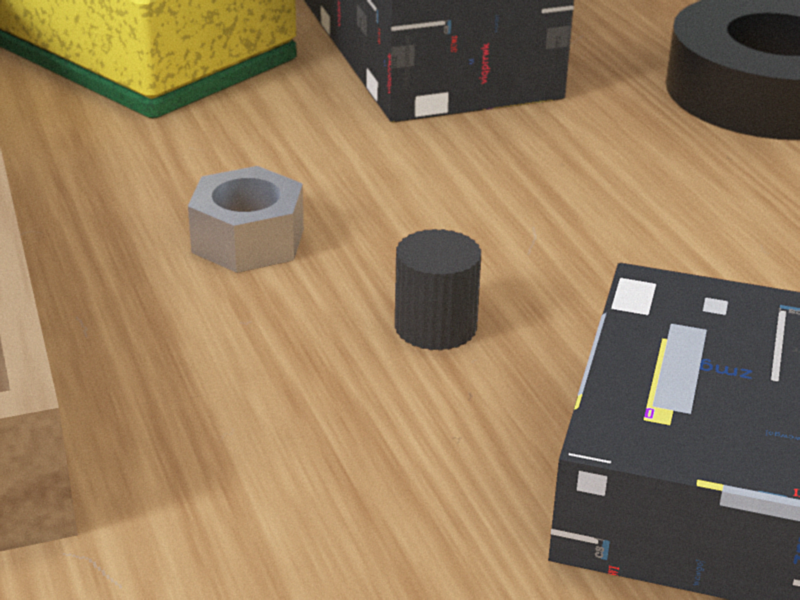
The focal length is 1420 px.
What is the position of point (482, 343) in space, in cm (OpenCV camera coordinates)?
(1.9, 1.0, 32.1)

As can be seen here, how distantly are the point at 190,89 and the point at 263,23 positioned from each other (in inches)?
1.27

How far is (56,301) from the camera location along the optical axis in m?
0.332

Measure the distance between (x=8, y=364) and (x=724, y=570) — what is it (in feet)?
0.442

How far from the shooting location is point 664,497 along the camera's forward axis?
0.811ft

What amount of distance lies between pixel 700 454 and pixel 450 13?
0.610ft

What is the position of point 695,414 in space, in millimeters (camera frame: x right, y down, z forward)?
(54, 21, 259)

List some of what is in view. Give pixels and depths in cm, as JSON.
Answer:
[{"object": "cap", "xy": [437, 289], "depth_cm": 30.9}]

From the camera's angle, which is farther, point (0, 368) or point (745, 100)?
point (745, 100)

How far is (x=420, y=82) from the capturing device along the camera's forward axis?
1.330ft

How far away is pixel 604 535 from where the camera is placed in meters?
0.256

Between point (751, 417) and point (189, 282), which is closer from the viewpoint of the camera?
point (751, 417)

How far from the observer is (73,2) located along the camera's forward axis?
0.410 metres

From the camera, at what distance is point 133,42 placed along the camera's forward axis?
39.8 cm

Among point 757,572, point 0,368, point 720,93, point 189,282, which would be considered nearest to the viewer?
point 757,572

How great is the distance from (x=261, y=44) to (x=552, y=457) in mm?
193

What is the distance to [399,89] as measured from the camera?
1.327 feet

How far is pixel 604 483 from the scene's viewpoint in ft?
0.817
